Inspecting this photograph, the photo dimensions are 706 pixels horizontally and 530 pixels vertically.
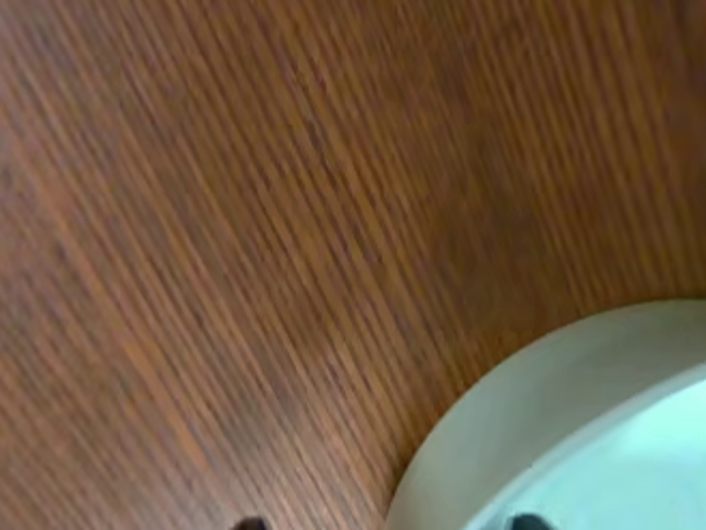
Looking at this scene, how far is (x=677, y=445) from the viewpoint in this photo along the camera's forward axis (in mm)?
124

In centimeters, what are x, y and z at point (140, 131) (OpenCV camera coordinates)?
(-3.1, -2.0, 10.7)

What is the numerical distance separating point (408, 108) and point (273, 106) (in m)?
0.021

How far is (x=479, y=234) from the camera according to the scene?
115 mm

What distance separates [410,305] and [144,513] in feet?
0.193

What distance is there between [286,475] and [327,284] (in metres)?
0.035

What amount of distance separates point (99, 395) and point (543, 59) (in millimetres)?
90

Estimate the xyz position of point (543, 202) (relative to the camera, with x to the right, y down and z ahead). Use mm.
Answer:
(32, -10, 115)

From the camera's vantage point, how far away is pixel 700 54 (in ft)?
0.367

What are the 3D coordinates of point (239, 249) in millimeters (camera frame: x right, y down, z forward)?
(-18, -2, 113)

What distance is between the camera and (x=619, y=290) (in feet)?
0.390

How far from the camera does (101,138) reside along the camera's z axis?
0.107 meters

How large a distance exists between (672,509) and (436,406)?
0.052 m

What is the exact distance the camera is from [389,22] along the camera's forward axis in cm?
10.7

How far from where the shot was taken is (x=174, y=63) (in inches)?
4.16

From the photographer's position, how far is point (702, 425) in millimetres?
124

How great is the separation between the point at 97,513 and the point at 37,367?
0.091 feet

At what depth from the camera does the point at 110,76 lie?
0.105 meters
